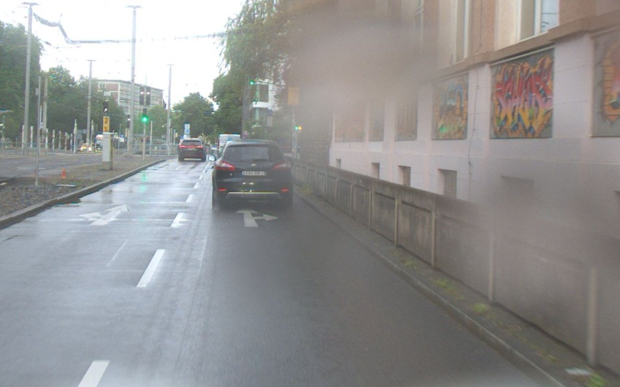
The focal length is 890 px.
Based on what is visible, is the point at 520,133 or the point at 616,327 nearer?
the point at 616,327

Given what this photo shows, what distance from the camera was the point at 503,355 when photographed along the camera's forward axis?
6.56 metres

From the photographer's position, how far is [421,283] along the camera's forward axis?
30.4 ft

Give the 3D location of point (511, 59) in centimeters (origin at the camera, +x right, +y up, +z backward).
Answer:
(323, 205, -1426)

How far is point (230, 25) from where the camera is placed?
180 feet

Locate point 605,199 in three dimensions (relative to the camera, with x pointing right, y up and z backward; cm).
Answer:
(347, -6, -1061)

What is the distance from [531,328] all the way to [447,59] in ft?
42.6

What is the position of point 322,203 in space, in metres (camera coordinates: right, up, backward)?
(0.27, -0.20, -19.67)

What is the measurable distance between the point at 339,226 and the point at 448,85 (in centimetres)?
448

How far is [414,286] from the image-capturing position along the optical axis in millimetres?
9319

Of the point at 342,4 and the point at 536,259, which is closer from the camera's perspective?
the point at 536,259

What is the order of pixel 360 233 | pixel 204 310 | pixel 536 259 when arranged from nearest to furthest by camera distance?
1. pixel 536 259
2. pixel 204 310
3. pixel 360 233

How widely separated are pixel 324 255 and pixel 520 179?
4126 millimetres

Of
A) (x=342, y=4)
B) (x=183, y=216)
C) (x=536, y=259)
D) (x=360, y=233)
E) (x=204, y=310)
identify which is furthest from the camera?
(x=342, y=4)

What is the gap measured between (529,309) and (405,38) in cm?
1689

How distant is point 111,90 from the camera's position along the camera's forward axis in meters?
41.9

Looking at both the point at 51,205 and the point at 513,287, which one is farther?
the point at 51,205

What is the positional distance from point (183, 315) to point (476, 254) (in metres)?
2.80

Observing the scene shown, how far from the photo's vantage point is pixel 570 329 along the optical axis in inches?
245

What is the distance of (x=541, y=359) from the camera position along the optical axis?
618cm

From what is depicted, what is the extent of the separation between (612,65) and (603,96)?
1.33ft

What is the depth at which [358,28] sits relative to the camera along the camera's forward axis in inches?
1194

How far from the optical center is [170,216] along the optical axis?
17.0 m
